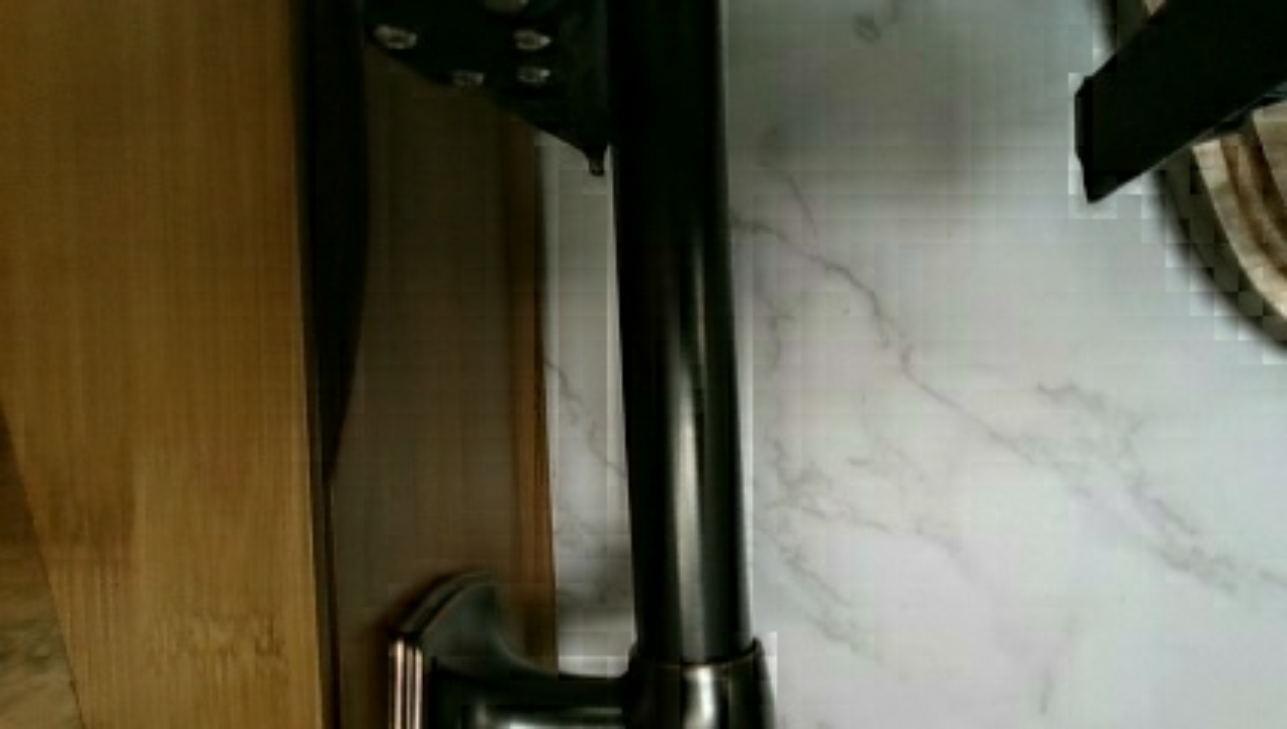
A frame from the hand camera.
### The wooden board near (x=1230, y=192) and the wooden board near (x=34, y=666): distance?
Around 24.6 centimetres, point to point.

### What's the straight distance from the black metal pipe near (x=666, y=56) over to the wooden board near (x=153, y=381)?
About 9.7 centimetres apart.

